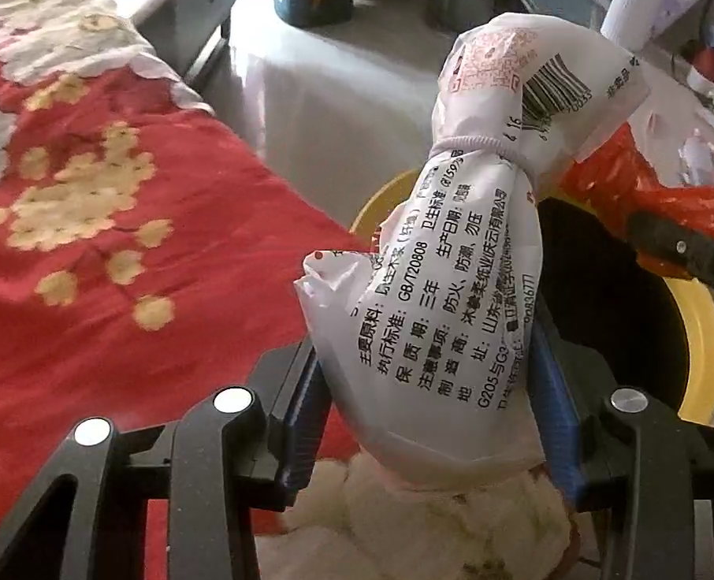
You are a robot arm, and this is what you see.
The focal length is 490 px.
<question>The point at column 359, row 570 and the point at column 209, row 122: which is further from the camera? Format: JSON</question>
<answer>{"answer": "point at column 209, row 122"}</answer>
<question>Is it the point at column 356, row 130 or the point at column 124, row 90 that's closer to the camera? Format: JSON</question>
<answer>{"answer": "point at column 124, row 90"}</answer>
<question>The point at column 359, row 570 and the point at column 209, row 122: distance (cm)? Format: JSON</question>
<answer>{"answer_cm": 23.6}</answer>
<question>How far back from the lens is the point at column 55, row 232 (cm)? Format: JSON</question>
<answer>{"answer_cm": 19.7}</answer>
